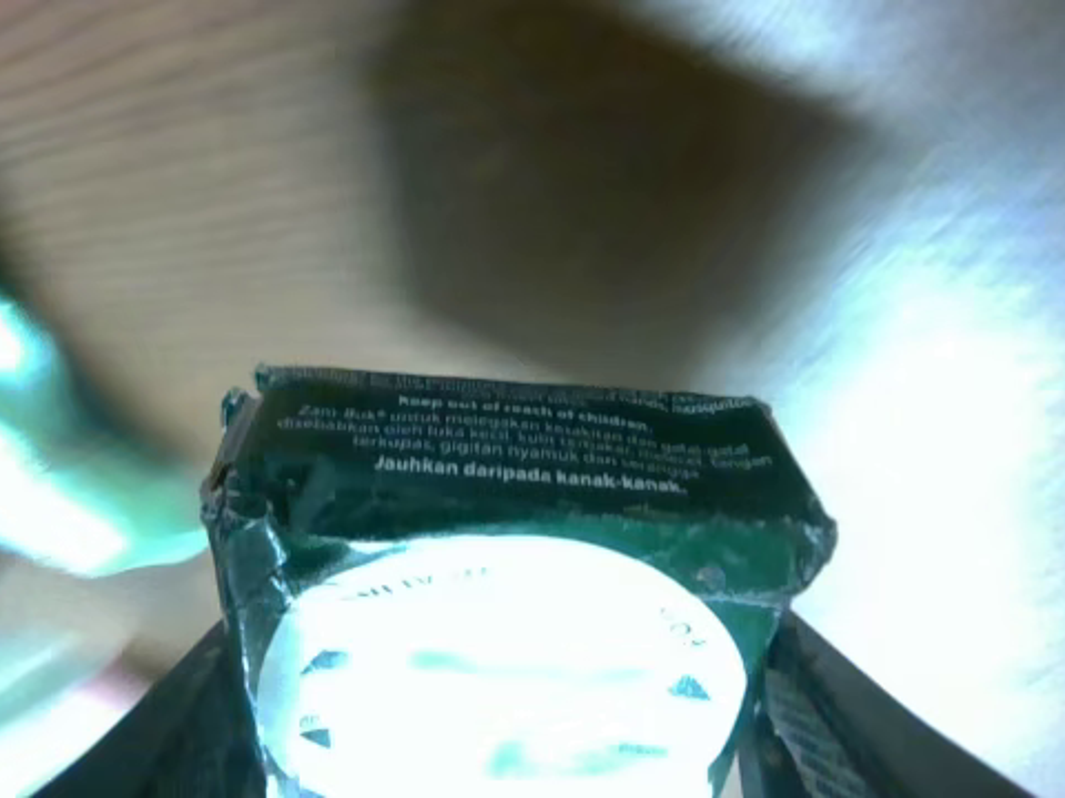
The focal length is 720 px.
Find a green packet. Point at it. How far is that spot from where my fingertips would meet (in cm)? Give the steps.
Where the fingertips would meet: at (468, 660), depth ≈ 9.5 cm
Green packet: at (518, 555), depth ≈ 6.3 cm
Ahead = object depth − fingertip depth = 6.3 − 9.5 = -3.2 cm
Right of the fingertips ≈ 0.4 cm
Down from the fingertips ≈ -2.1 cm
Total distance = √(ahead² + right² + down²) = √((-3.2)² + 0.4² + (-2.1)²) = 3.8 cm
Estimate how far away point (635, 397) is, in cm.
7.9
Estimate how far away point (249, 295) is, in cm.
14.4
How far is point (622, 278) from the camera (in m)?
0.105
